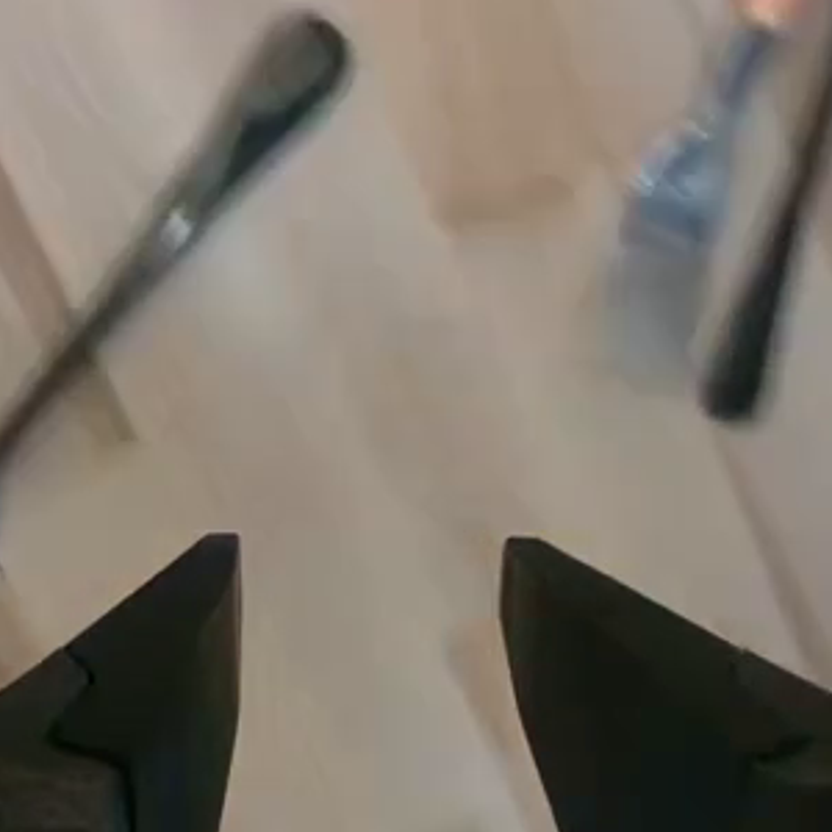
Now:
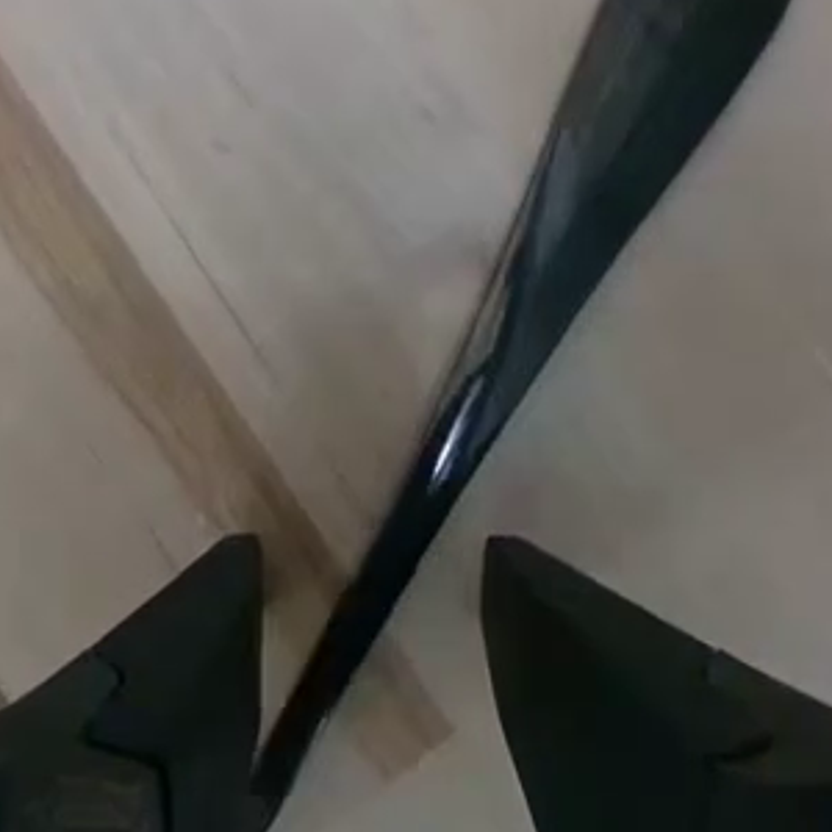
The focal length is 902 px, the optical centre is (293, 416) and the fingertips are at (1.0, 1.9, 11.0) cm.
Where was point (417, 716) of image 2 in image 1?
[117, 418]
